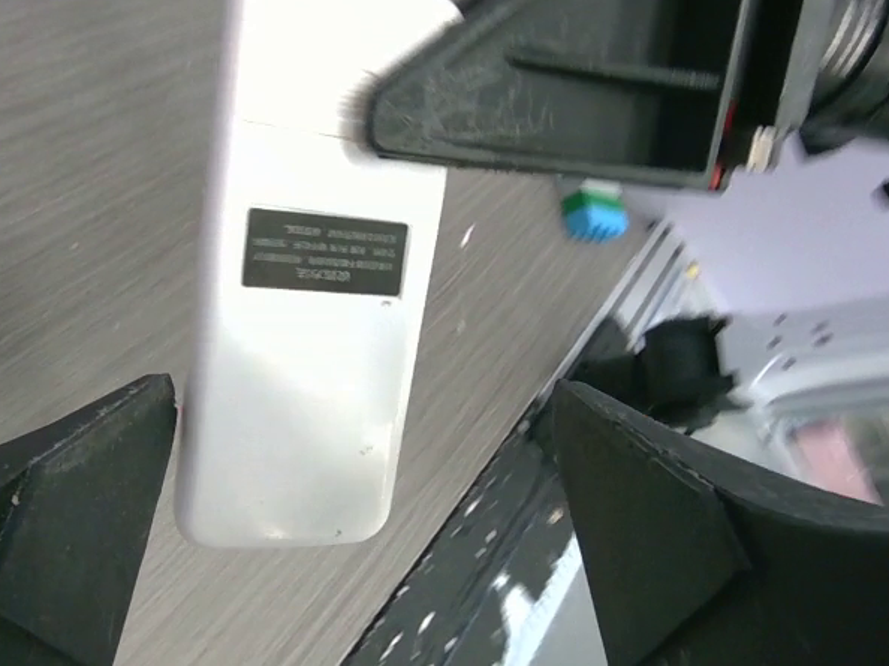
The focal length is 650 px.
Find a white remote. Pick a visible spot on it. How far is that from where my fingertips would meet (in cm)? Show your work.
Where the fingertips would meet: pixel (359, 388), depth ~ 14.9 cm
White remote: pixel (322, 213), depth ~ 14.0 cm
Ahead = object depth - fingertip depth = 14.0 - 14.9 = -0.9 cm
Right of the fingertips ~ -0.8 cm
Down from the fingertips ~ -3.9 cm
Distance = sqrt(ahead**2 + right**2 + down**2) = sqrt((-0.9)**2 + (-0.8)**2 + (-3.9)**2) = 4.1 cm
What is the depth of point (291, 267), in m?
0.139
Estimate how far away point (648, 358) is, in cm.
54.5
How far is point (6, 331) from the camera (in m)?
0.345
